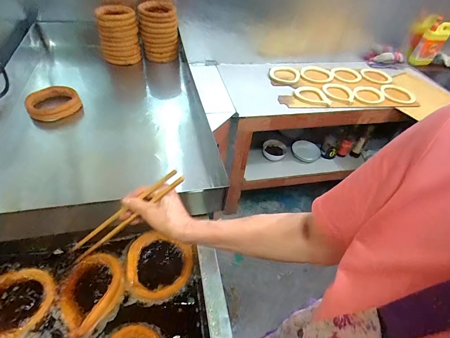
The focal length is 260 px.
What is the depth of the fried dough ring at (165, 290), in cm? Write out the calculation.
Opposite edges: (154, 230), (154, 302)
True span ≈ 17.1 cm
Apparent span = 302 − 230 = 72 px
Depth = focal length × true span ÷ apparent span = 260 × 17.1 ÷ 72 = 61.8 cm
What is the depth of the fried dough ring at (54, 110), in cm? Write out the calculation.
Opposite edges: (27, 112), (78, 94)
True span ≈ 18.6 cm
Apparent span = √((78 − 27)² + (112 − 94)²) = 54 px
Depth = focal length × true span ÷ apparent span = 260 × 18.6 ÷ 54 = 89.6 cm
